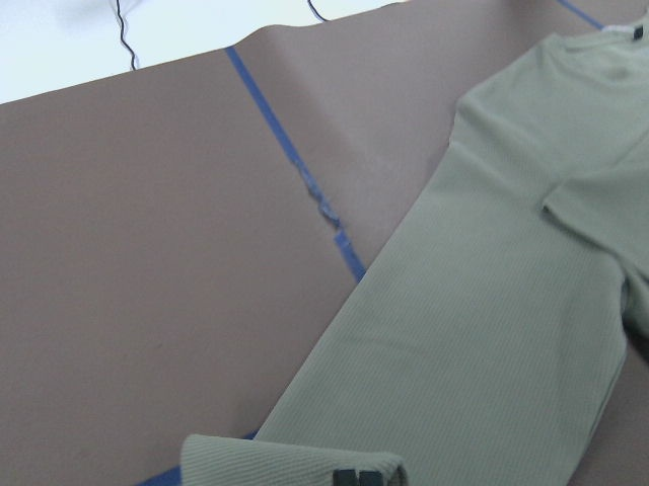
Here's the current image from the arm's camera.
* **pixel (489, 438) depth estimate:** 27.7 centimetres
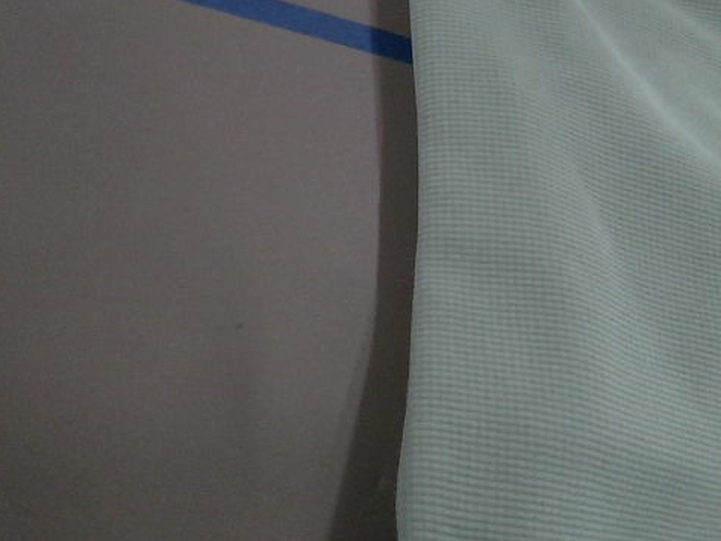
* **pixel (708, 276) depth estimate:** 23.1 centimetres
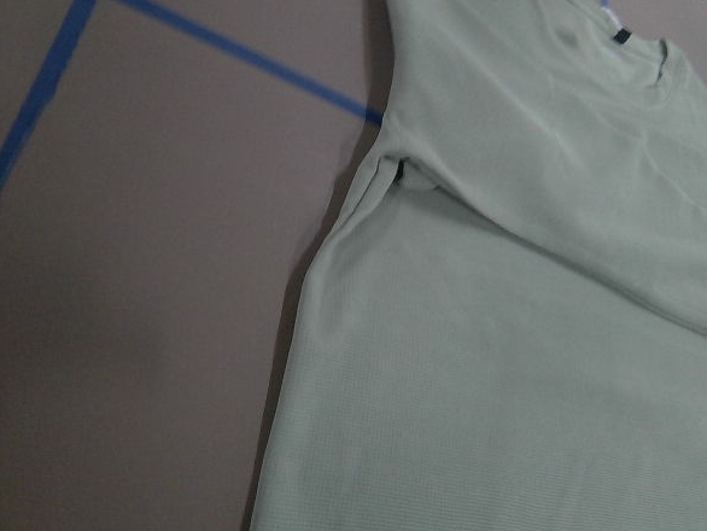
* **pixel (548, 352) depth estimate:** 36.7 centimetres
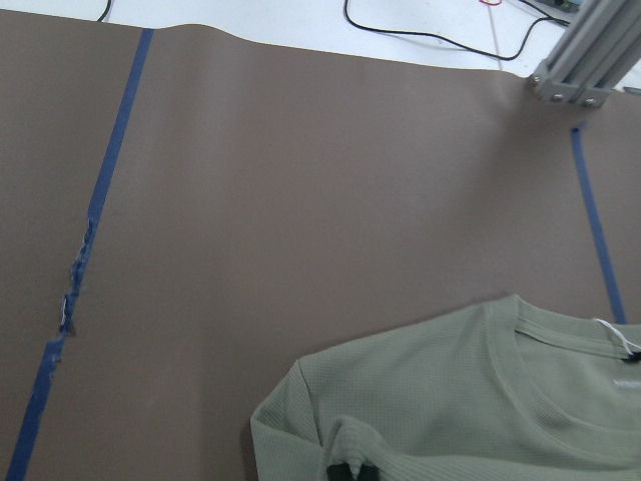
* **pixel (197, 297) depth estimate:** 32.1 centimetres
